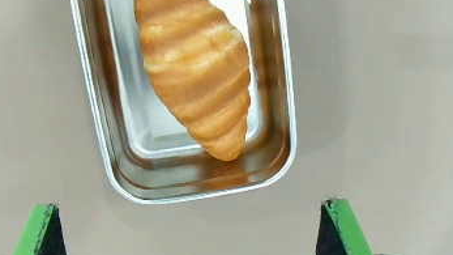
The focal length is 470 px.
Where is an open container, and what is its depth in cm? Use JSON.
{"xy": [127, 107], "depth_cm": 35.0}
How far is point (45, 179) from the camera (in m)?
0.366
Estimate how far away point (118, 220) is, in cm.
37.6
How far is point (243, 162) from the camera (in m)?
0.346
